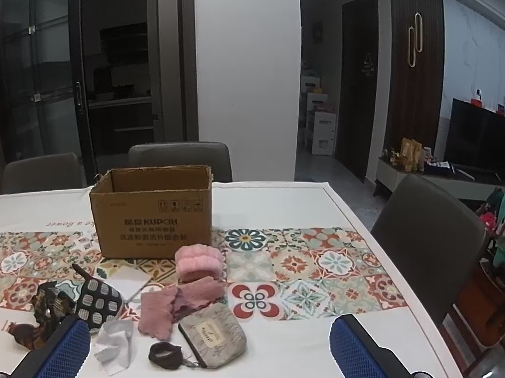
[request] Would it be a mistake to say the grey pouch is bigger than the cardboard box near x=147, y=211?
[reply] yes
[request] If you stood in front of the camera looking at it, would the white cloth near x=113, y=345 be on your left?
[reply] no
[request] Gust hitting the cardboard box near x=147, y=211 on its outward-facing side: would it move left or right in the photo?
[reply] right
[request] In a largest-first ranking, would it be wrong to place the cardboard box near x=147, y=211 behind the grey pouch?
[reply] yes
